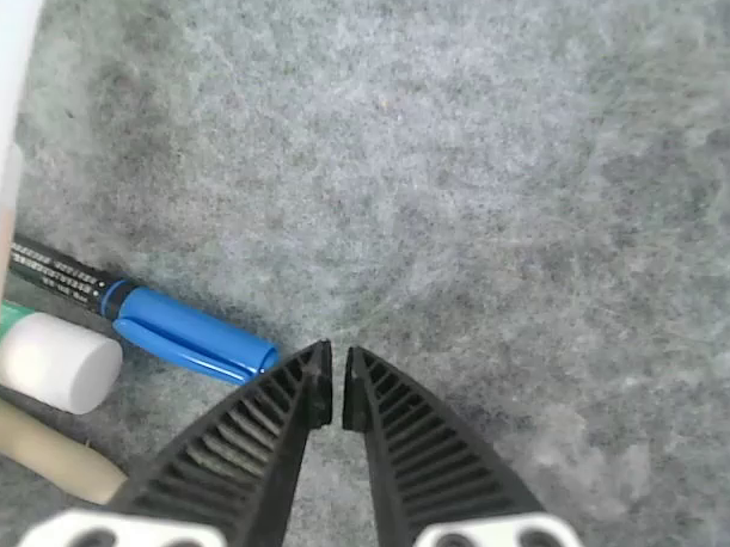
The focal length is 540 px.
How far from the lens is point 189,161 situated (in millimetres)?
152

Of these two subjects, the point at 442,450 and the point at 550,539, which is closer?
the point at 550,539

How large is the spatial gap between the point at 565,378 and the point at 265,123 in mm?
104

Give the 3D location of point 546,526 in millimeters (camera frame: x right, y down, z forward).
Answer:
(25, 35, 74)

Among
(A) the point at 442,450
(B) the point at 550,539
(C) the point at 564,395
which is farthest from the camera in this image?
(C) the point at 564,395

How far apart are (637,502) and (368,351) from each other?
74 mm

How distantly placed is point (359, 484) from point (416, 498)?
0.06 metres

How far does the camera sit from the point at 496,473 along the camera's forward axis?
8.7 cm

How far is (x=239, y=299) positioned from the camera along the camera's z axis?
147mm

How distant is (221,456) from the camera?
3.66 inches

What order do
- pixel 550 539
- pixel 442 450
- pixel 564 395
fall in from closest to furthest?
pixel 550 539
pixel 442 450
pixel 564 395

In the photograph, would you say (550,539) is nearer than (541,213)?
Yes

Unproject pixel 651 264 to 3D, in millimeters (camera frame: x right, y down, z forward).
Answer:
(71, -2, 133)

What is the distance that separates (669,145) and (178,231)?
131 millimetres

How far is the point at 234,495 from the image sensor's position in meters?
0.09

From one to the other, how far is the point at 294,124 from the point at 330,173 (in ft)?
0.06

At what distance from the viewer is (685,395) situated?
129mm

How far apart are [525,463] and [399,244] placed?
63 mm

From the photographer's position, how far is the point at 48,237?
0.16m

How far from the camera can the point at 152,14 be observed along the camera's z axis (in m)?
0.16

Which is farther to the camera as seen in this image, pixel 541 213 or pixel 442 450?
pixel 541 213

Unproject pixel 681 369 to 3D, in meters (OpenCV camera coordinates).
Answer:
(0.076, 0.023, 0.130)

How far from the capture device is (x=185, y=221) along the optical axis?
15.1 cm
